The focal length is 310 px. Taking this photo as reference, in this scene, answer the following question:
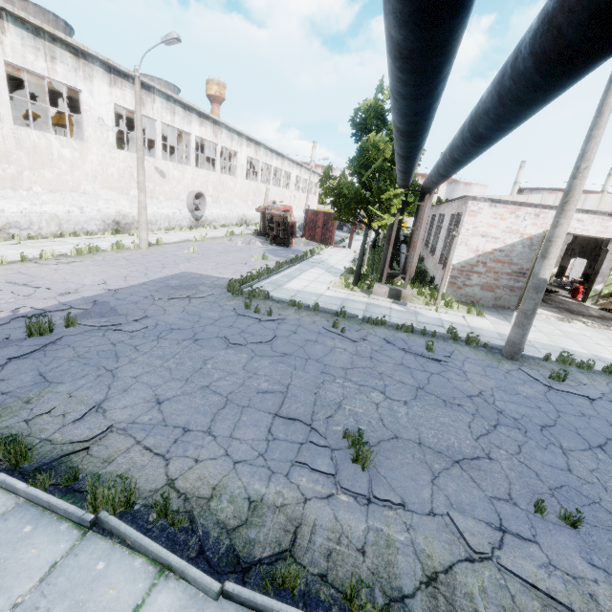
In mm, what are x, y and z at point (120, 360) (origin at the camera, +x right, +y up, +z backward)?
(-4043, -1175, -6652)

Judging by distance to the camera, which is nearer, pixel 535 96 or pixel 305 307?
pixel 535 96

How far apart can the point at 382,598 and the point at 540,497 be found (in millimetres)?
3126

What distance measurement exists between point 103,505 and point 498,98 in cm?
619

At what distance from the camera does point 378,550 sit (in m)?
3.60

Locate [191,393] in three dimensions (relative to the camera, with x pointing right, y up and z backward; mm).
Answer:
(-2198, -1683, -5887)

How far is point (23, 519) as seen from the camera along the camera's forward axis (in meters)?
3.42

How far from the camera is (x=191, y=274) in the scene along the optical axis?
13852mm

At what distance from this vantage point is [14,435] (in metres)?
4.05

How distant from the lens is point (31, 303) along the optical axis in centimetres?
870

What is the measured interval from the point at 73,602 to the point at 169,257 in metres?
15.6

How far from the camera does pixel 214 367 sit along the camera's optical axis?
6848 mm

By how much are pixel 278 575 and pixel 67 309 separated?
9001 mm

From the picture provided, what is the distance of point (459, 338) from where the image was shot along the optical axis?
10148 mm

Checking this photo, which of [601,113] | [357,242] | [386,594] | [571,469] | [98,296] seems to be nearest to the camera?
[386,594]

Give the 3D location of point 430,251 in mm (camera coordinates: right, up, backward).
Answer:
(10348, 4560, -25375)

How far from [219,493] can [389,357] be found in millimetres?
5789

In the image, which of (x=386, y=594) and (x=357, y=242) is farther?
(x=357, y=242)

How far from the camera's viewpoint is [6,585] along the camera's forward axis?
2.87 meters

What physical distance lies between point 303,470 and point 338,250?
2525 centimetres

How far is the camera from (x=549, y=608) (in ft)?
10.7

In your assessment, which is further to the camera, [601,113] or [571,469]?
[601,113]

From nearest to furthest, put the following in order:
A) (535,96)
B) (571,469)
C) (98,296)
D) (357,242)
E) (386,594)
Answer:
(535,96) < (386,594) < (571,469) < (98,296) < (357,242)
